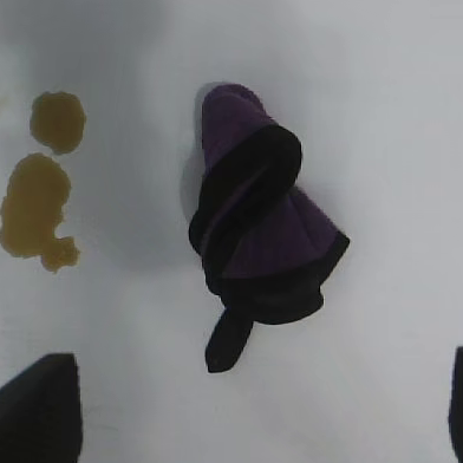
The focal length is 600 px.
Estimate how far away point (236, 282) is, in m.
0.27
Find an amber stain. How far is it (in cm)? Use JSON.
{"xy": [38, 200], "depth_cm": 31.4}
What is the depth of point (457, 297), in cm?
27.2
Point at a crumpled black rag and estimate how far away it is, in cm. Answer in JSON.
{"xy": [256, 235], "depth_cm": 25.1}
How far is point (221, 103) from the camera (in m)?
0.26
